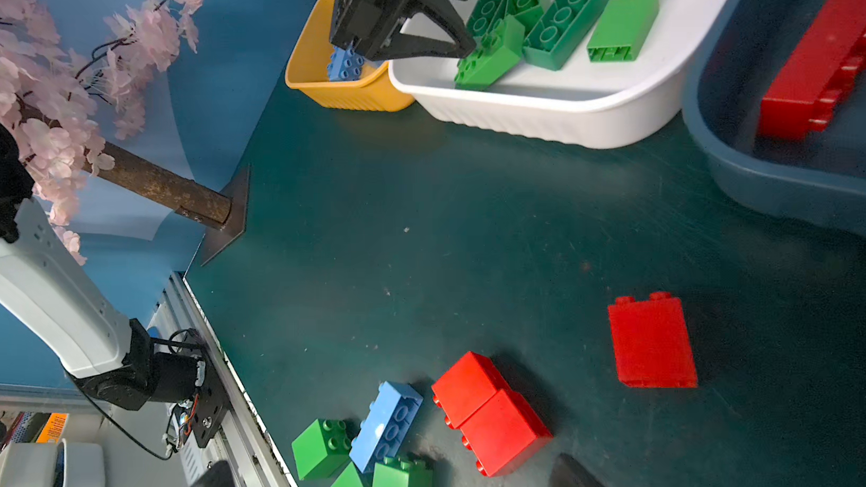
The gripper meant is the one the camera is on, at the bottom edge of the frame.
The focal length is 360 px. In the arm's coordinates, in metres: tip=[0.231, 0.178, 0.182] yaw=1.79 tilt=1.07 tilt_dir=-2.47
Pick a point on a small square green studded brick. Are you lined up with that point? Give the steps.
Small square green studded brick: at (319, 445)
Spot straight below the gripper: (555, 462)
Error right in the image ≈ -0.182 m
Error up in the image ≈ 0.011 m
Image right, in the arm's axes = (cos(yaw), sin(yaw)) = (cos(1.79), sin(1.79)) = (-0.217, 0.976)
Image up, in the arm's axes = (-sin(yaw), cos(yaw)) = (-0.976, -0.217)
Move = error right × image right + error up × image up = -0.182 × (-0.217, 0.976) + 0.011 × (-0.976, -0.217) = (0.029, -0.180) m
New position = tip + move = (0.231, 0.178) + (0.029, -0.180) = (0.260, -0.002) m
Length of the move = √(0.029² + (-0.180)²) = 0.182 m
Lined up (within 0.02 m)? 0.182 ≥ 0.02, so no
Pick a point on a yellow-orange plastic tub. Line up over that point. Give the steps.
Yellow-orange plastic tub: at (369, 94)
Spot straight below the gripper: (555, 462)
Error right in the image ≈ -0.117 m
Error up in the image ≈ 0.343 m
Image right, in the arm's axes = (cos(yaw), sin(yaw)) = (cos(1.79), sin(1.79)) = (-0.217, 0.976)
Image up, in the arm's axes = (-sin(yaw), cos(yaw)) = (-0.976, -0.217)
Move = error right × image right + error up × image up = -0.117 × (-0.217, 0.976) + 0.343 × (-0.976, -0.217) = (-0.309, -0.189) m
New position = tip + move = (0.231, 0.178) + (-0.309, -0.189) = (-0.078, -0.011) m
Length of the move = √((-0.309)² + (-0.189)²) = 0.362 m
Lined up to begin with (within 0.02 m)? 0.362 ≥ 0.02, so no
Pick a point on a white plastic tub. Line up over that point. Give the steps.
White plastic tub: at (599, 105)
Spot straight below the gripper: (555, 462)
Error right in the image ≈ 0.074 m
Error up in the image ≈ 0.171 m
Image right, in the arm's axes = (cos(yaw), sin(yaw)) = (cos(1.79), sin(1.79)) = (-0.217, 0.976)
Image up, in the arm's axes = (-sin(yaw), cos(yaw)) = (-0.976, -0.217)
Move = error right × image right + error up × image up = 0.074 × (-0.217, 0.976) + 0.171 × (-0.976, -0.217) = (-0.183, 0.035) m
New position = tip + move = (0.231, 0.178) + (-0.183, 0.035) = (0.048, 0.213) m
Length of the move = √((-0.183)² + 0.035²) = 0.186 m
Lined up to begin with (within 0.02 m)? 0.186 ≥ 0.02, so no
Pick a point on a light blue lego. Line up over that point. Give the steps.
Light blue lego: at (397, 403)
Spot straight below the gripper: (555, 462)
Error right in the image ≈ -0.101 m
Error up in the image ≈ 0.038 m
Image right, in the arm's axes = (cos(yaw), sin(yaw)) = (cos(1.79), sin(1.79)) = (-0.217, 0.976)
Image up, in the arm's axes = (-sin(yaw), cos(yaw)) = (-0.976, -0.217)
Move = error right × image right + error up × image up = -0.101 × (-0.217, 0.976) + 0.038 × (-0.976, -0.217) = (-0.015, -0.107) m
New position = tip + move = (0.231, 0.178) + (-0.015, -0.107) = (0.216, 0.071) m
Length of the move = √((-0.015)² + (-0.107)²) = 0.108 m
Lined up to begin with (within 0.02 m)? 0.108 ≥ 0.02, so no
